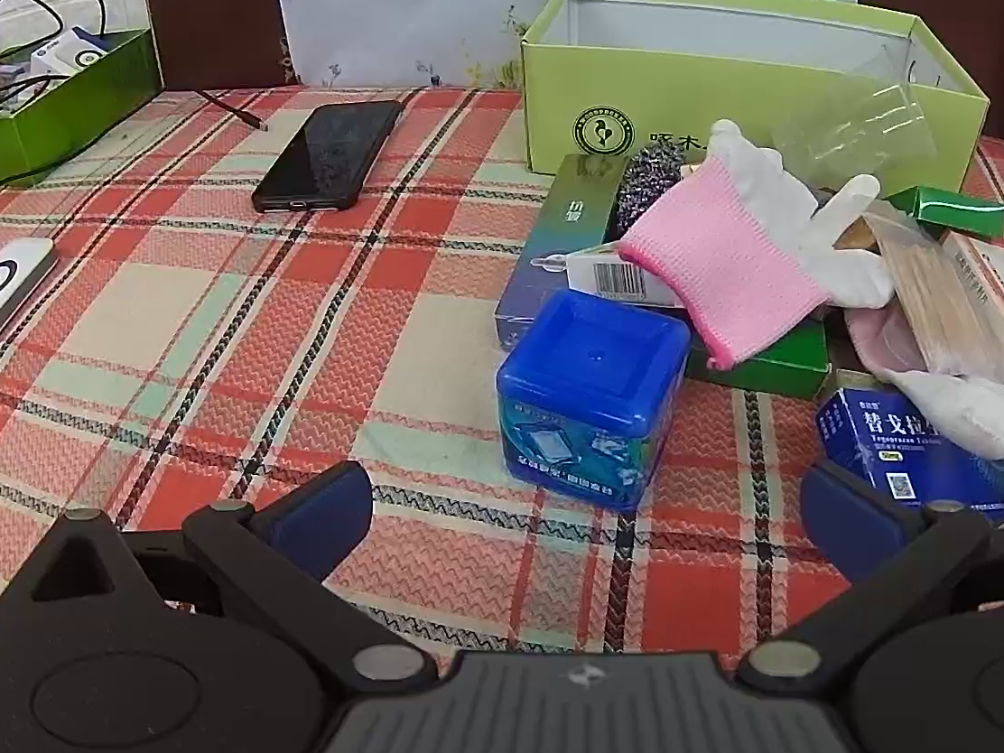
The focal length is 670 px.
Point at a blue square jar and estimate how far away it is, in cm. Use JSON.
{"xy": [590, 397], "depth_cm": 21.1}
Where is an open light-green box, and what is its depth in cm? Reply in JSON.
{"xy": [739, 90], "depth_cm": 35.4}
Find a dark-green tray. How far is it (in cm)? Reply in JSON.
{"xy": [30, 116], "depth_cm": 40.5}
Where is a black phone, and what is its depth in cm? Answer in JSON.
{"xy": [329, 158], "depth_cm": 42.0}
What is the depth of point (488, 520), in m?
0.23
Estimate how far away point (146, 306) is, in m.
0.32
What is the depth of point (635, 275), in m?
0.26
